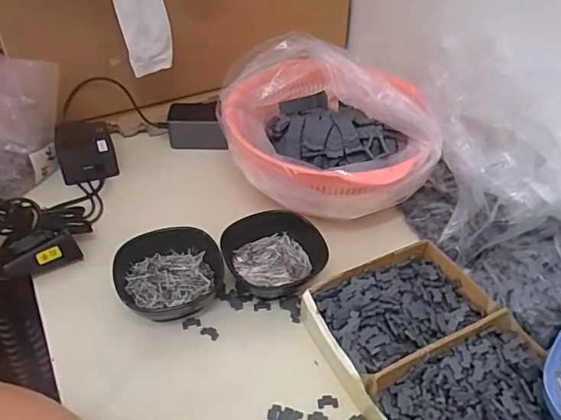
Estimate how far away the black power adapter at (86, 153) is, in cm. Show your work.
Opposite edges: (79, 120), (92, 181)
True size ≈ 8.3 cm
Apparent size = sqrt((92 - 79)^2 + (181 - 120)^2) = 62 px
Focal length ≈ 500 px
Distance = focal length * true size / apparent size = 500 * 8.3 / 62 = 66.9 cm
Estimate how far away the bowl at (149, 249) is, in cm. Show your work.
Opposite edges: (112, 272), (225, 272)
True size ≈ 12.0 cm
Apparent size = 225 - 112 = 113 px
Distance = focal length * true size / apparent size = 500 * 12.0 / 113 = 53.1 cm
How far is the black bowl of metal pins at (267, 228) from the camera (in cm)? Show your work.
Opposite edges: (222, 253), (329, 253)
True size ≈ 11.8 cm
Apparent size = 329 - 222 = 107 px
Distance = focal length * true size / apparent size = 500 * 11.8 / 107 = 55.1 cm
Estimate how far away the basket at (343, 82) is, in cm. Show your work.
Opposite edges: (221, 126), (439, 127)
True size ≈ 27.1 cm
Apparent size = sqrt((439 - 221)^2 + (127 - 126)^2) = 218 px
Distance = focal length * true size / apparent size = 500 * 27.1 / 218 = 62.2 cm
